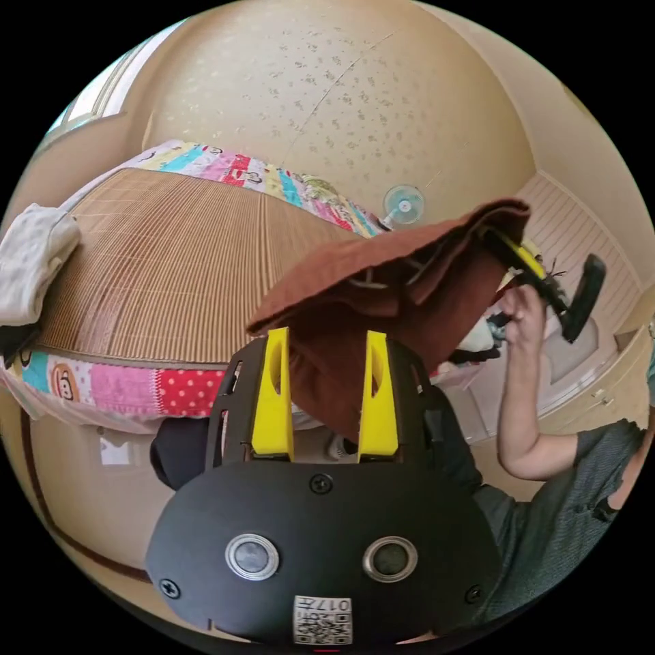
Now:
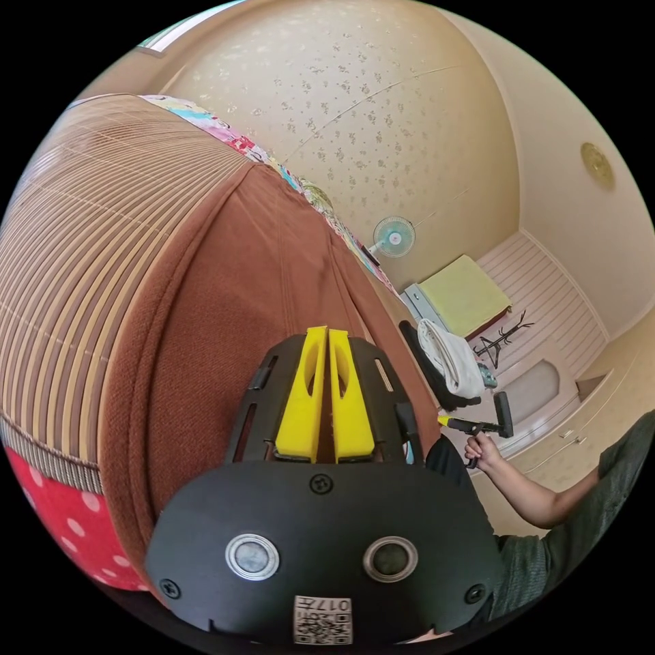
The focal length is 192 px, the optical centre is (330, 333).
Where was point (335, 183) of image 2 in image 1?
[334, 169]
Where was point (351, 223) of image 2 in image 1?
[361, 200]
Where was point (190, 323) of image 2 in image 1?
[244, 334]
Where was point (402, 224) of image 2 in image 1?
[409, 190]
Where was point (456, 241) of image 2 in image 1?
[471, 193]
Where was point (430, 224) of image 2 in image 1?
[440, 182]
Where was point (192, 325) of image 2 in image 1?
[244, 335]
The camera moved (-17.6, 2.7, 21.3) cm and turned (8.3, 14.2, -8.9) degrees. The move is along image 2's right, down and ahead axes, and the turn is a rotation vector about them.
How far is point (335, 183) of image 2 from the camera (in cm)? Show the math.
Same point in image 1: (334, 169)
Lens distortion: too large to triangulate
Depth ≈ 156.3 cm
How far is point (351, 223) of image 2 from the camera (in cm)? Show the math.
Same point in image 1: (361, 200)
Lens distortion: too large to triangulate
Depth ≈ 198.8 cm
